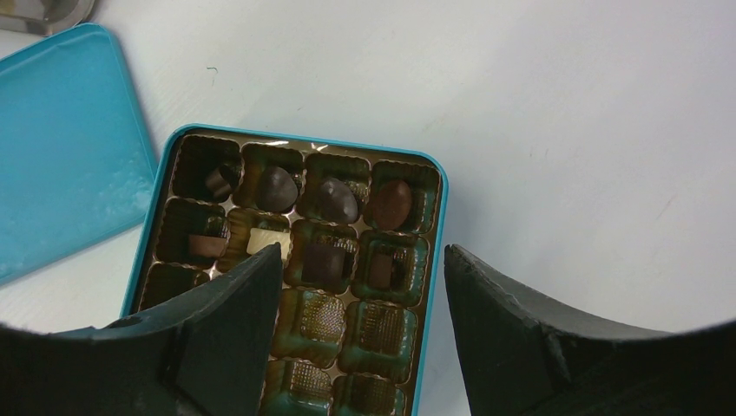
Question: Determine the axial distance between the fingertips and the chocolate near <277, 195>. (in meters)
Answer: 0.085 m

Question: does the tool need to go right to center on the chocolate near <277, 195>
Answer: no

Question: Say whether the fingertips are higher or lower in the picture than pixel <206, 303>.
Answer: higher

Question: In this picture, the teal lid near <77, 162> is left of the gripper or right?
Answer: left

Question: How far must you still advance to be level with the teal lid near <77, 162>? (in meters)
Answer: 0.143 m

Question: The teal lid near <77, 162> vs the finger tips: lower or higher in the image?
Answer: higher

